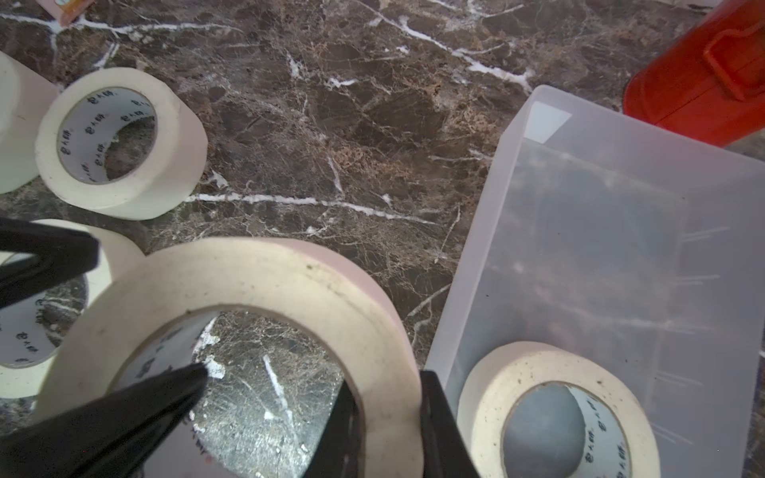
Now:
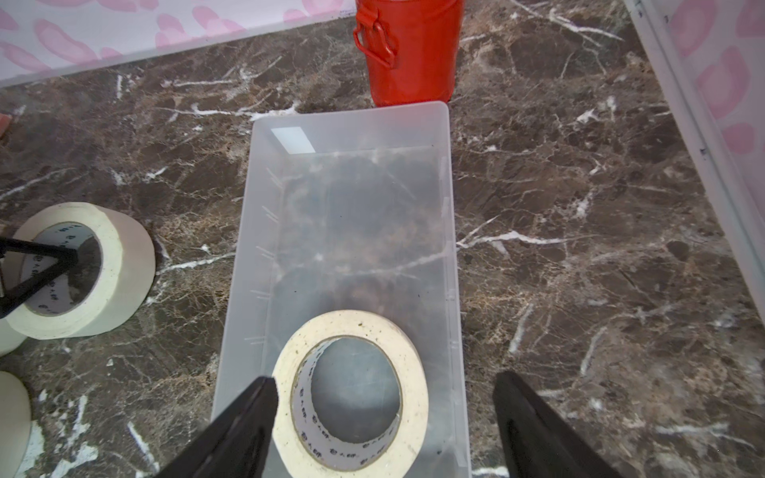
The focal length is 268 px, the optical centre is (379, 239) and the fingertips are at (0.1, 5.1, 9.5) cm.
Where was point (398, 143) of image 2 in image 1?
[645, 177]
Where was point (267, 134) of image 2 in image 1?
[530, 106]
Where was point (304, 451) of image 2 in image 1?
out of view
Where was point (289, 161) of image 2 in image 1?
[520, 143]
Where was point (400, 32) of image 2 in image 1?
out of view
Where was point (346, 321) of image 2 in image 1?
[583, 371]
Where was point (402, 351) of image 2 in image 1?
[642, 432]
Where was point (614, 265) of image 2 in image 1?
out of view
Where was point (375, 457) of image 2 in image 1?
out of view
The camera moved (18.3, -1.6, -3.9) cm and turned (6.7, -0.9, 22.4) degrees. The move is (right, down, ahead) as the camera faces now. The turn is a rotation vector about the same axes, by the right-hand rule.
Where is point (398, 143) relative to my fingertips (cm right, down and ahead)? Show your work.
Match in image 1: (645, 177)
Lens distortion: small
With the camera's turn undone = (645, 177) rotated by (-6.7, 0.9, -22.4) degrees = (605, 114)
Parallax in x = 605 - 398 = 207 px
Pixels from centre = 605 - 379 = 226 px
Depth = (focal length · move right - pixels from centre · move ahead) / parallax = (268 · 18.3 - 226 · (-3.9)) / 207 = (4904.4 - (-881.4)) / 207 = 5785.8 / 207 = 28.0 cm
Right of the camera ≈ 2.0 cm
Down from the camera ≈ -9.4 cm
Offset = (right, down, depth) - fingertips = (2.0, -9.4, 28.0) - (0.1, 5.1, 9.5) = (1.9, -14.5, 18.5) cm
Between the fingers? no
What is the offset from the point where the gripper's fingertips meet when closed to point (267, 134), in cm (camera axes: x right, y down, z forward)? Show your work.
Match in image 1: (530, 106)
Lens distortion: small
With the camera's turn undone = (530, 106) rotated by (-6.7, 0.9, -22.4) degrees = (473, 97)
Parallax in x = 473 - 267 = 206 px
Pixels from centre = 473 - 379 = 94 px
Depth = (focal length · move right - pixels from centre · move ahead) / parallax = (268 · 18.3 - 94 · (-3.9)) / 206 = (4904.4 - (-366.6)) / 206 = 5271 / 206 = 25.6 cm
Right of the camera ≈ -10.7 cm
Down from the camera ≈ -9.4 cm
Offset = (right, down, depth) - fingertips = (-10.7, -9.4, 25.6) - (0.1, 5.1, 9.5) = (-10.8, -14.5, 16.1) cm
Between the fingers? no
